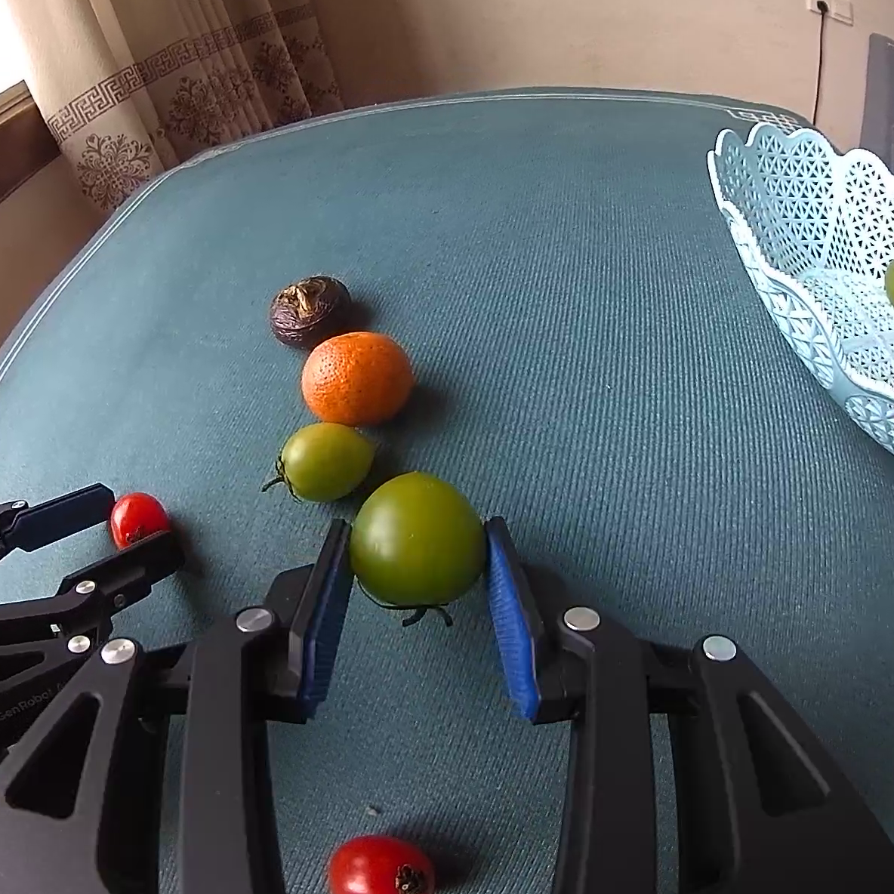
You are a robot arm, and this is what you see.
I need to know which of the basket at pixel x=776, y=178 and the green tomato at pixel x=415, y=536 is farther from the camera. The basket.
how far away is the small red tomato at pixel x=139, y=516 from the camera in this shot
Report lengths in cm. 15 cm.
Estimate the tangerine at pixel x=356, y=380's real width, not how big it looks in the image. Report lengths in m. 0.04 m.
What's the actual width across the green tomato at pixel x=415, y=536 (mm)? 32 mm.
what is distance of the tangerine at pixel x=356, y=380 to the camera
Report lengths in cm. 15 cm.
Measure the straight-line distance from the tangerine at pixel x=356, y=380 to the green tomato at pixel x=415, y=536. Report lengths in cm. 7 cm.
